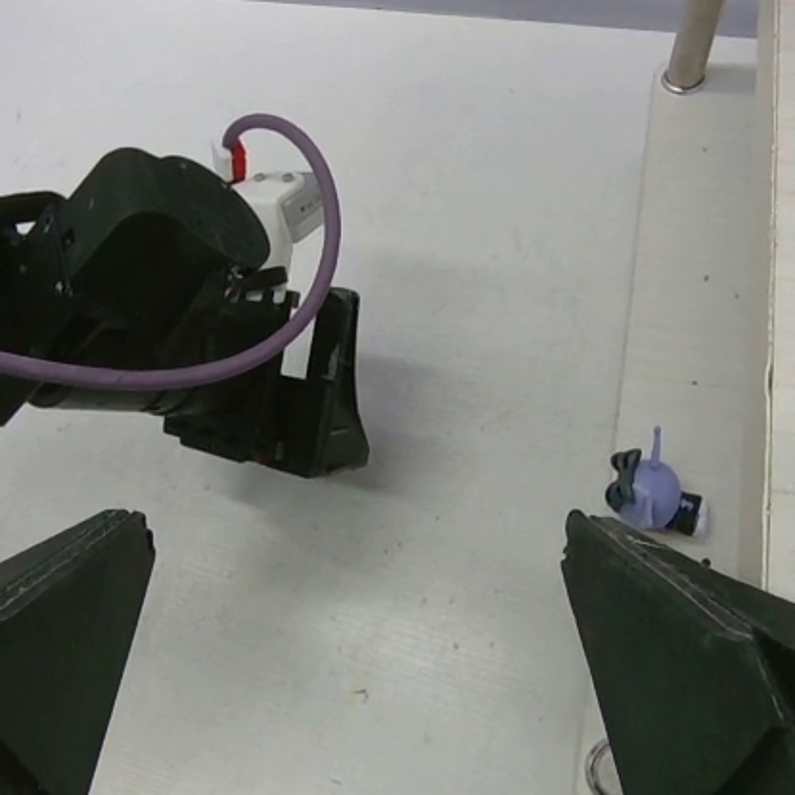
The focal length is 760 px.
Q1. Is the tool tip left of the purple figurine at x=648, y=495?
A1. yes

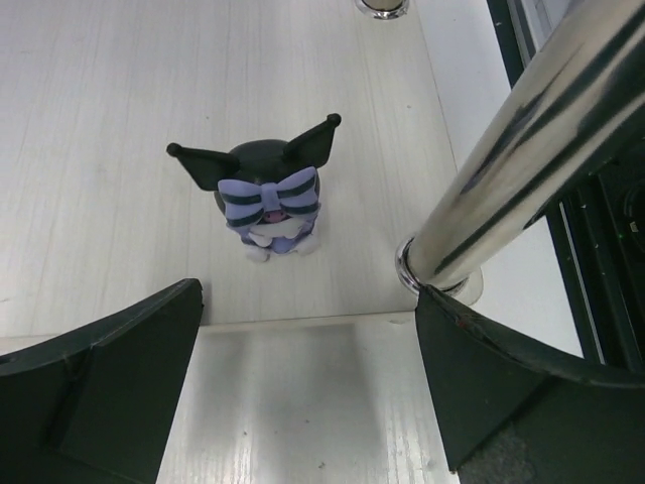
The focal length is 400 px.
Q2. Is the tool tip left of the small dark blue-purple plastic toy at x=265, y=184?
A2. no

